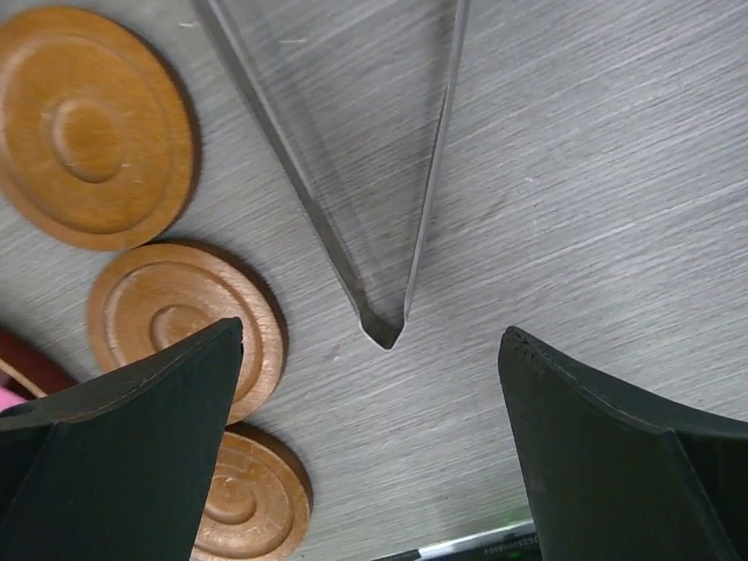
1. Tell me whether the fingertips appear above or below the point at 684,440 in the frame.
Above.
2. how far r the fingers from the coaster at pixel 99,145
16.6 cm.
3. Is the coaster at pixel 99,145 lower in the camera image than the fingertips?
No.
